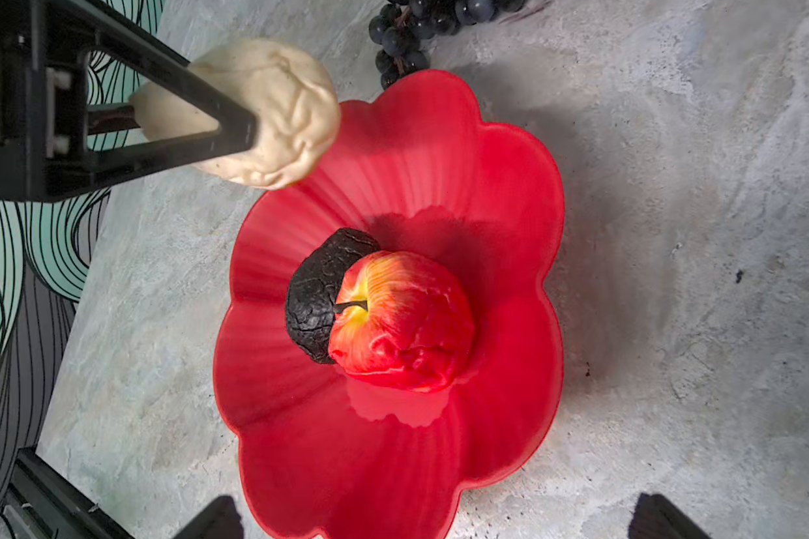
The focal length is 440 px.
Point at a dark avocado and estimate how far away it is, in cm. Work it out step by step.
Pixel: (319, 276)
Edges: (301, 348), (350, 229)
Size in pixels = √((350 − 301)² + (348 − 229)²) = 129 px
Physical size ≈ 7.6 cm
Depth = focal length × physical size / size in pixels = 440 × 7.6 / 129 = 25.9 cm
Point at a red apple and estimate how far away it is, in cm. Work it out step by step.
Pixel: (401, 335)
Edges: (335, 307), (474, 334)
Size in pixels = √((474 − 335)² + (334 − 307)²) = 142 px
Physical size ≈ 7.3 cm
Depth = focal length × physical size / size in pixels = 440 × 7.3 / 142 = 22.6 cm
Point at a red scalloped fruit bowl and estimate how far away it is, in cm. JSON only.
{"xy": [362, 460], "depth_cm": 25.4}
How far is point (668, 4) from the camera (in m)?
0.240
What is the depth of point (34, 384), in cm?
61.3
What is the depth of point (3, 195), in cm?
14.1
